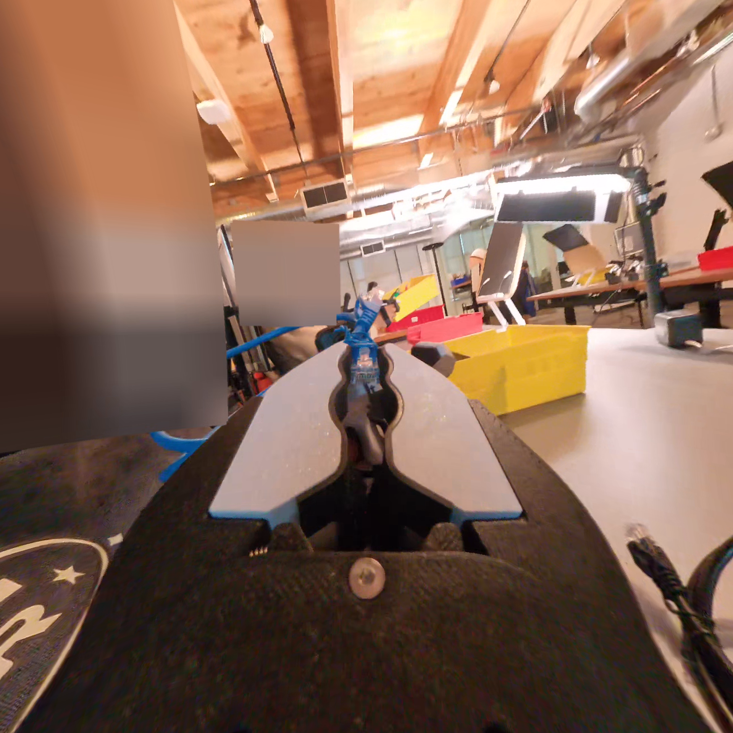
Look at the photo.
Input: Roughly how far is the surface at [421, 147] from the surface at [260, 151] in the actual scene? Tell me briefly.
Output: About 2.35 metres, straight-line.
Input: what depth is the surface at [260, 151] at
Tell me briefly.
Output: Somewhere near 4.20 metres.
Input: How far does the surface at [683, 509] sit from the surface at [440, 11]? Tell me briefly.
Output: 4.25 metres or so.
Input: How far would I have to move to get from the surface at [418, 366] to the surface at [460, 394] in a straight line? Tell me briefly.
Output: That's roughly 0.02 metres.
